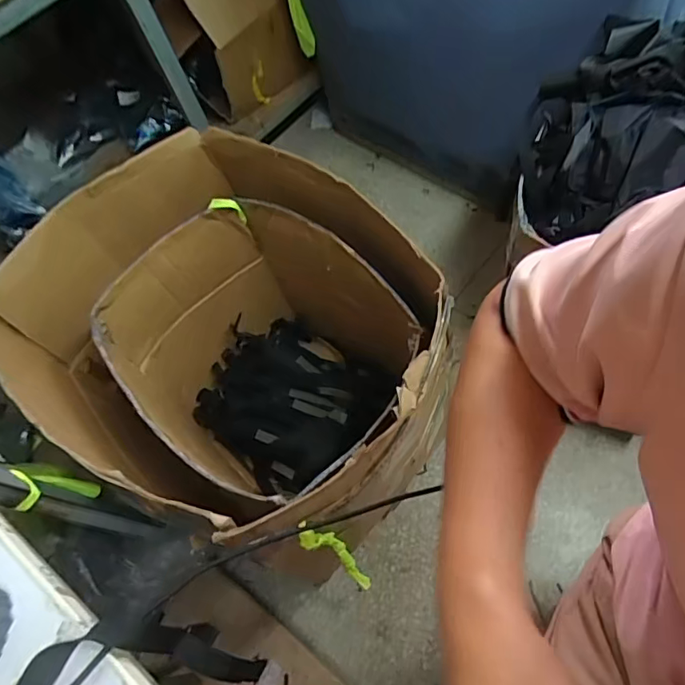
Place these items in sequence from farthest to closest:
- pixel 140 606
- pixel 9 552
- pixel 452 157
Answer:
pixel 452 157, pixel 140 606, pixel 9 552

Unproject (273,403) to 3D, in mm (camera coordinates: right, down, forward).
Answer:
(-152, 142, 1181)

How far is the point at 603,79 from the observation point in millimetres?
792

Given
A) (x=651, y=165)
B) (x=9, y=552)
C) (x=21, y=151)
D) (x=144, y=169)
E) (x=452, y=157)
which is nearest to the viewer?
(x=9, y=552)

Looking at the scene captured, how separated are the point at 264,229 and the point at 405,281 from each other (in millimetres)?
314

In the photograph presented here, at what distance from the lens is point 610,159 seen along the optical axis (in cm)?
72.4

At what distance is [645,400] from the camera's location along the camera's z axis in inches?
8.81

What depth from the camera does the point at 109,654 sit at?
413 millimetres

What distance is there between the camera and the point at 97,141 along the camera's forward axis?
1.489 meters

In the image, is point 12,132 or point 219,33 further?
point 12,132

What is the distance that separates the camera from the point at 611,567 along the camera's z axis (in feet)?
1.361

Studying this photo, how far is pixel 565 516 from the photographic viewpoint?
1.069 meters

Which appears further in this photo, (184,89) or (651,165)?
(184,89)

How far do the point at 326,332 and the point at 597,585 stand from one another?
83.7 centimetres

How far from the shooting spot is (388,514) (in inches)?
43.86

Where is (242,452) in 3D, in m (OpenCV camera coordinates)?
(-0.223, 0.254, 1.183)

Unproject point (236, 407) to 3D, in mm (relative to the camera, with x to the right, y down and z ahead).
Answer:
(-236, 152, 1194)

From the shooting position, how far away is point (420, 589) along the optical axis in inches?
41.01

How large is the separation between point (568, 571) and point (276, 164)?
0.975 m

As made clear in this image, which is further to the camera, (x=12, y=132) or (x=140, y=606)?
(x=12, y=132)

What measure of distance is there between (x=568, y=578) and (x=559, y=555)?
1.88 inches

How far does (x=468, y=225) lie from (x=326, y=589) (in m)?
1.012

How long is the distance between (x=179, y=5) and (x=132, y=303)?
0.730m
